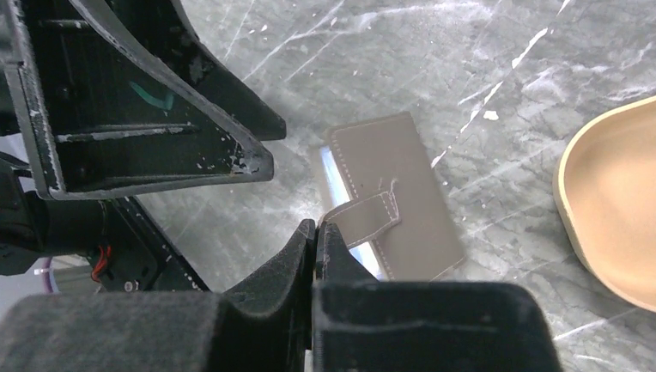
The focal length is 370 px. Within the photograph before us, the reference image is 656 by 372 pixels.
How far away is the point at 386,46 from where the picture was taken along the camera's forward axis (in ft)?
0.915

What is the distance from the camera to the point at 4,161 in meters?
0.309

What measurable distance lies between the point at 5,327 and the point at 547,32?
0.937 ft

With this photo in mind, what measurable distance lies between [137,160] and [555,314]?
244mm

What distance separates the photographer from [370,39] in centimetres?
28.5

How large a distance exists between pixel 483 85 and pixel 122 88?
21.4 cm

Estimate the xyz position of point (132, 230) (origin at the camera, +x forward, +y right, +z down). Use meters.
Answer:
(0.364, -0.189, 0.043)

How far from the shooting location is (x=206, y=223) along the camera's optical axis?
34.1cm

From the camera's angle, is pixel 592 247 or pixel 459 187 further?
pixel 459 187

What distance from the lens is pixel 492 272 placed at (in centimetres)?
23.9

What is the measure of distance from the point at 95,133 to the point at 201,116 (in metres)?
0.040

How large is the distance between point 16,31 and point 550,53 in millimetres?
269

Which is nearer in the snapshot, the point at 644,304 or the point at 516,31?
the point at 644,304

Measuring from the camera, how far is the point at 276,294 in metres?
0.078

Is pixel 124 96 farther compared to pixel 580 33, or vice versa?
pixel 580 33

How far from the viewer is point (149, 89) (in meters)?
0.145

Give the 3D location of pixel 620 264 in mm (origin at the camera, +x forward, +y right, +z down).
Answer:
(206, 166, 44)

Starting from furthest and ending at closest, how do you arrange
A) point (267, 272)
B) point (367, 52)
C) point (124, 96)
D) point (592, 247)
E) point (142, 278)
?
1. point (142, 278)
2. point (367, 52)
3. point (592, 247)
4. point (124, 96)
5. point (267, 272)

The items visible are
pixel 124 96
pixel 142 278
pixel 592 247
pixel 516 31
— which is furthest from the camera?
pixel 142 278

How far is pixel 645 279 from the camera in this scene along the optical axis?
0.656ft

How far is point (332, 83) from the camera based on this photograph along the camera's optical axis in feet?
0.973

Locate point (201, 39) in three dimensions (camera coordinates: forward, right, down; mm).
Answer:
(358, -121, -141)

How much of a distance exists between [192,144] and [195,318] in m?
0.132
